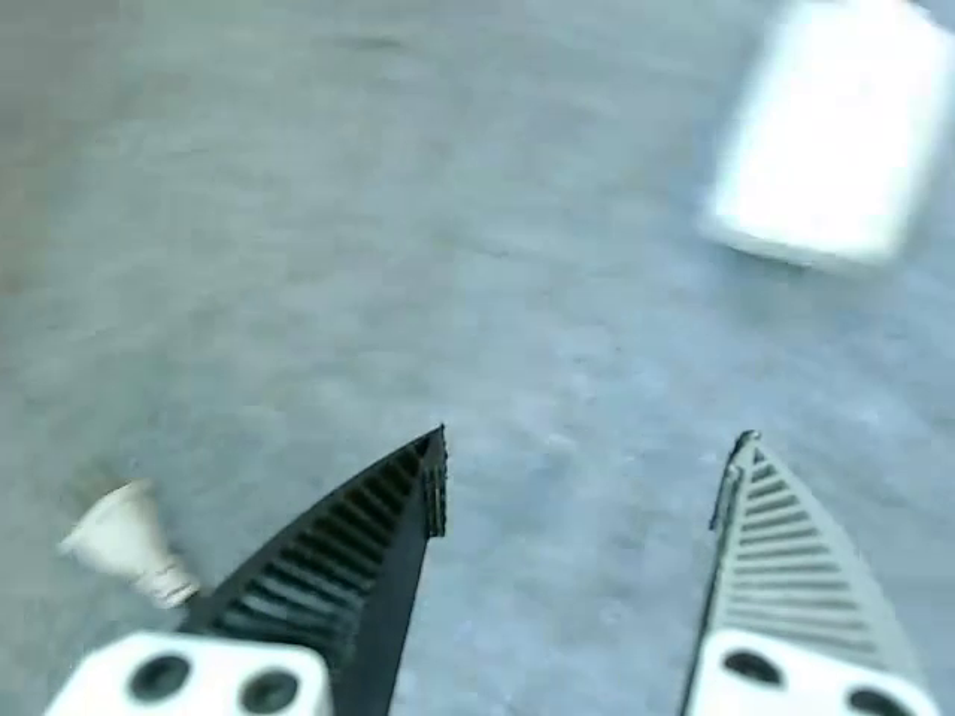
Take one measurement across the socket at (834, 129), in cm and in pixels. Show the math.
True size ≈ 4.5 cm
Endpoints: (740, 92), (934, 170)
Size in the image = √((934 - 740)² + (170 - 92)²) = 209 px
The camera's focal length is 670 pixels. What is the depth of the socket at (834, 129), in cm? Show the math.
Depth = focal length × true size / size in the image = 670 × 4.5 / 209 = 14.4 cm
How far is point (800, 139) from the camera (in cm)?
13.5
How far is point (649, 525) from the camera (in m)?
0.171
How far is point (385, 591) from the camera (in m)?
0.097
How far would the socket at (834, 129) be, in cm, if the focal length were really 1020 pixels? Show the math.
Depth = focal length × true size / size in the image = 1020 × 4.5 / 209 = 22.0 cm
